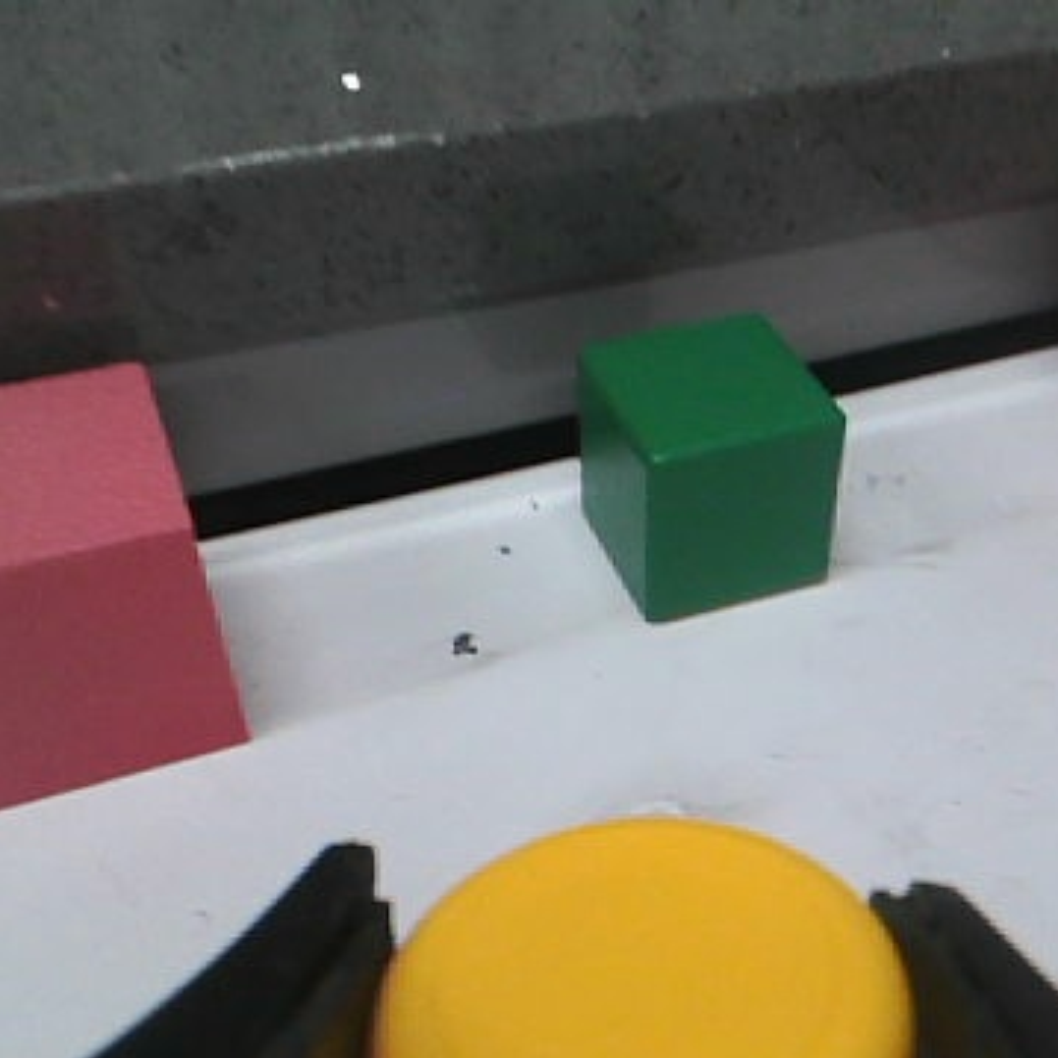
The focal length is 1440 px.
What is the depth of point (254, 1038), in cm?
8.7
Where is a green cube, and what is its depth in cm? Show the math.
Location: (708, 428)
Endpoints: (682, 329), (746, 599)
Span in pixels = √((746 - 682)² + (599 - 329)²) = 277 px
Actual span ≈ 6.6 cm
Depth = focal length × actual span / span in pixels = 1440 × 6.6 / 277 = 34.3 cm
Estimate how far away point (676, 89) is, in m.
0.34
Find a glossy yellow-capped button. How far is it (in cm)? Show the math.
Location: (643, 1044)
Endpoints: (375, 1035), (912, 1035)
Span in pixels = 912 - 375 = 537 px
Actual span ≈ 3.7 cm
Depth = focal length × actual span / span in pixels = 1440 × 3.7 / 537 = 9.9 cm
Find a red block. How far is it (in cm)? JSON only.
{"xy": [27, 590], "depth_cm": 27.0}
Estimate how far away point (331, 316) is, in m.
0.34
